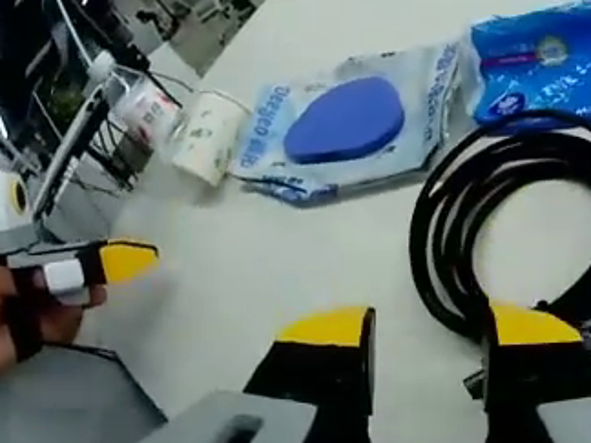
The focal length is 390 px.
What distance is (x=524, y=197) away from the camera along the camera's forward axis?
0.515 ft

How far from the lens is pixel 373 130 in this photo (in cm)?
24.5

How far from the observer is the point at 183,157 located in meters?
0.35

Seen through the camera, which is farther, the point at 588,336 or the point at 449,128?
the point at 449,128

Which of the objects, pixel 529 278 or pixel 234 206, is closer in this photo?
pixel 529 278

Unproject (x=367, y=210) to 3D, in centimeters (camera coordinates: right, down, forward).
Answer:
(4.3, -0.7, 22.7)

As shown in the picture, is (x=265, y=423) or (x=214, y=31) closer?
(x=265, y=423)

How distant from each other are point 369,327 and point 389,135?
0.538 ft

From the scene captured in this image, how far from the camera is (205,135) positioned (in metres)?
0.35

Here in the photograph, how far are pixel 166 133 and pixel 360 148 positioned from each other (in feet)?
0.84

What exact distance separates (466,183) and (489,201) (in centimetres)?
1.6

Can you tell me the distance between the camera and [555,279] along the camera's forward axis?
0.13 metres

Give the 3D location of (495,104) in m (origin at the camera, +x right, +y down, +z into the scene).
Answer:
(0.108, -0.063, 0.183)

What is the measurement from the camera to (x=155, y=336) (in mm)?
334

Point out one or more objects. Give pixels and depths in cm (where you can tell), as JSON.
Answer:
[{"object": "blue tissue pack", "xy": [582, 55], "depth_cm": 15.2}, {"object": "cup", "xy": [203, 137], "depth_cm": 35.2}, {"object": "packet", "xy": [345, 124], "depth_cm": 26.8}, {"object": "cable", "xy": [528, 219]}]

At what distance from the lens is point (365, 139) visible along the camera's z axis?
0.24 meters

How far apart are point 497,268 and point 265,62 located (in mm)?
440

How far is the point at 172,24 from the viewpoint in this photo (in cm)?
456.5
